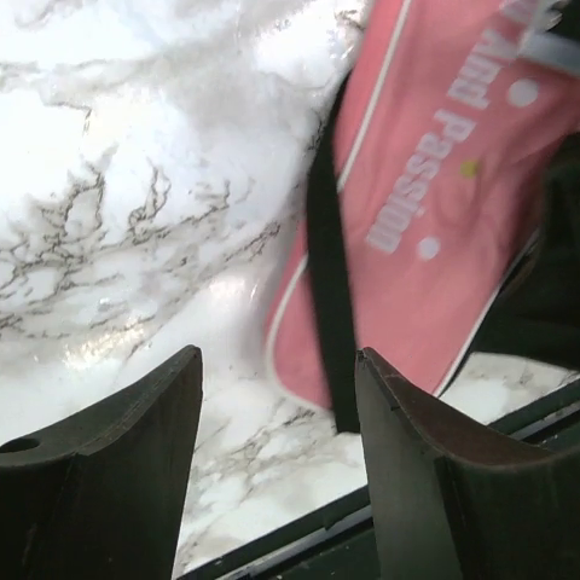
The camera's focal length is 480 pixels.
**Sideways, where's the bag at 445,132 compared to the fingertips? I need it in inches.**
2.8 inches to the right, roughly.

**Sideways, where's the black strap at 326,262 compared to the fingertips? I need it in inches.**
0.7 inches to the right, roughly.

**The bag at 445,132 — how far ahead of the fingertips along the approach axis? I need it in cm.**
10.8 centimeters or so.

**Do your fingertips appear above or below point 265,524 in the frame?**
The fingertips appear above point 265,524 in the frame.

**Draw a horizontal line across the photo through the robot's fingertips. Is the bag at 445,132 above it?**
Yes.

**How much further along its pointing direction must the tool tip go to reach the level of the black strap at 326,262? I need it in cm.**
Close to 6.8 centimeters.

